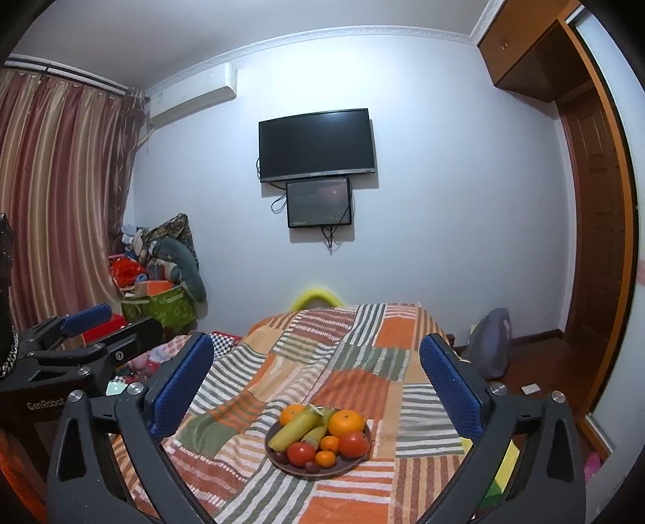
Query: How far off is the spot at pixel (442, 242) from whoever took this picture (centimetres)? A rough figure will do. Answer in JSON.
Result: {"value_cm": 142}
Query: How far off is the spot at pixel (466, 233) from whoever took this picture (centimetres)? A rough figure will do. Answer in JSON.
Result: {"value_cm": 138}
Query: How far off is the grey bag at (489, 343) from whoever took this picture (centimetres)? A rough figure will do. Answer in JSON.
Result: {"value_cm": 120}
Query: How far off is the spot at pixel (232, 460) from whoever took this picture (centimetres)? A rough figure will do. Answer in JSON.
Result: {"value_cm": 31}
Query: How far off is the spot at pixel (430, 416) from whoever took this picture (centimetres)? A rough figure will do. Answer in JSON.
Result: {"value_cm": 40}
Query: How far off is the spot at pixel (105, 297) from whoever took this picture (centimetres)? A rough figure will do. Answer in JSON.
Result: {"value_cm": 129}
